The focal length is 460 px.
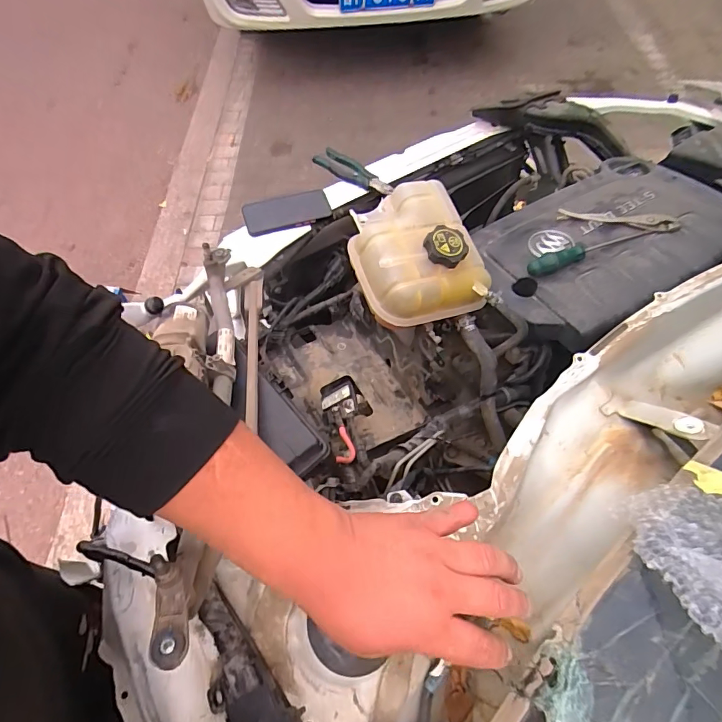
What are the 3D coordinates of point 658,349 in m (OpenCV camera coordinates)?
(0.430, -0.017, 0.658)

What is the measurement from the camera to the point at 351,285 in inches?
39.70

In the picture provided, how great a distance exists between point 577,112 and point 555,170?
214 millimetres

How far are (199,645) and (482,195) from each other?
3.656 ft

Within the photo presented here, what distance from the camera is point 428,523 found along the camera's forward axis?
35.8 centimetres

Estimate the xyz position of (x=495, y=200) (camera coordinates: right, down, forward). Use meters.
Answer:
(0.354, -0.421, 1.198)

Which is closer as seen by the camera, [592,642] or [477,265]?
[592,642]

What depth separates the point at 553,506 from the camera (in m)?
0.530

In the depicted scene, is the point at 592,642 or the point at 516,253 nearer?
the point at 592,642

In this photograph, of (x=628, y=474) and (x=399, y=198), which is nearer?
(x=628, y=474)

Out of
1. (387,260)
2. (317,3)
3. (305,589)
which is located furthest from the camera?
(317,3)

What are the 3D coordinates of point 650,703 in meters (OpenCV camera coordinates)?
(0.199, 0.235, 0.313)

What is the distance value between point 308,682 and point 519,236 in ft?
2.316

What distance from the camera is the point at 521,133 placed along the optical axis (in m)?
1.076

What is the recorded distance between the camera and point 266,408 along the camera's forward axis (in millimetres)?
554

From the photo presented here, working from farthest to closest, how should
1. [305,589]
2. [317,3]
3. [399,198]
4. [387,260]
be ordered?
[317,3] → [399,198] → [387,260] → [305,589]

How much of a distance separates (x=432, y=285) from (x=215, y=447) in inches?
16.84

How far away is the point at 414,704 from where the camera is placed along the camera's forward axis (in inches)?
16.81

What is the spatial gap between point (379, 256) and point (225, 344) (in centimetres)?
24.7

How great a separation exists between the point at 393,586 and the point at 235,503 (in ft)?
0.405

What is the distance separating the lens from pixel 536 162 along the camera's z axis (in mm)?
1280

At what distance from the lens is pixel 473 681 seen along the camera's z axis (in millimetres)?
487

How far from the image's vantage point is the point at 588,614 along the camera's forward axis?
0.372 m
